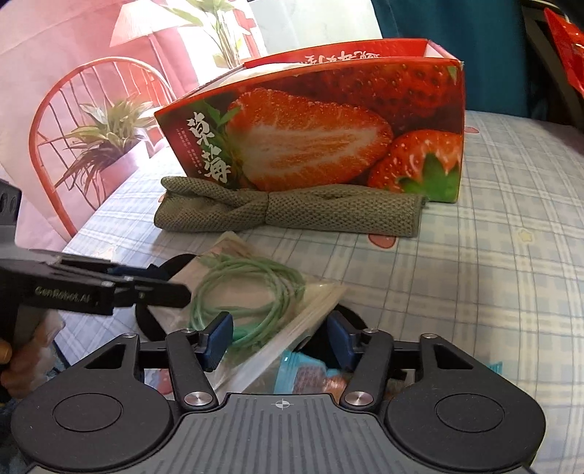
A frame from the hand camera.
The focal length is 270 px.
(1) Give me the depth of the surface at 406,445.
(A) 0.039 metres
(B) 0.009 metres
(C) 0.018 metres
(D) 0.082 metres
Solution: (A) 0.039 metres
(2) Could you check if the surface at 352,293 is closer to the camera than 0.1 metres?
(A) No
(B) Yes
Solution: (A) No
